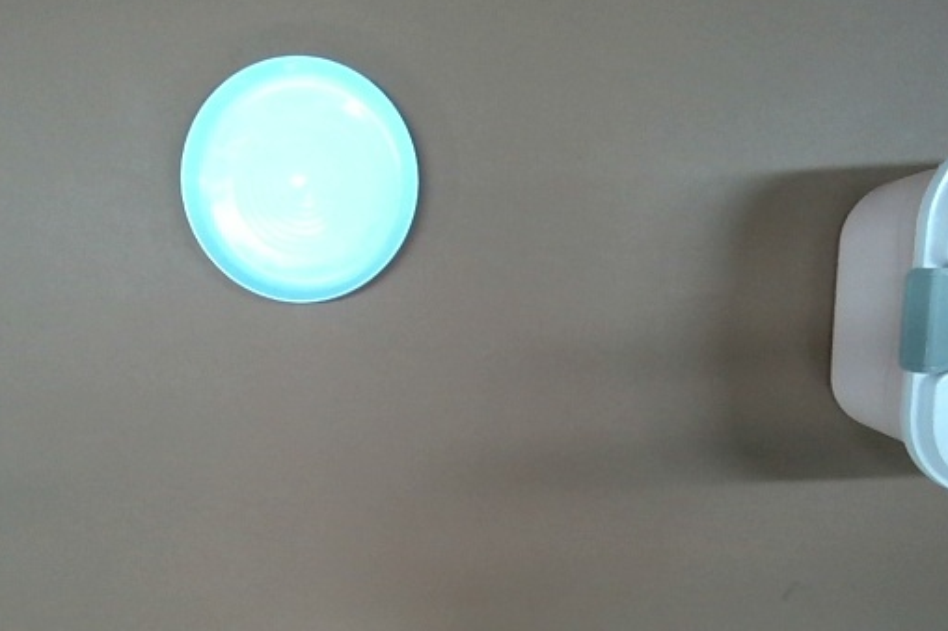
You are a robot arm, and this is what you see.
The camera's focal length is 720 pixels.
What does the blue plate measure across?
I'd put it at 18.6 cm.

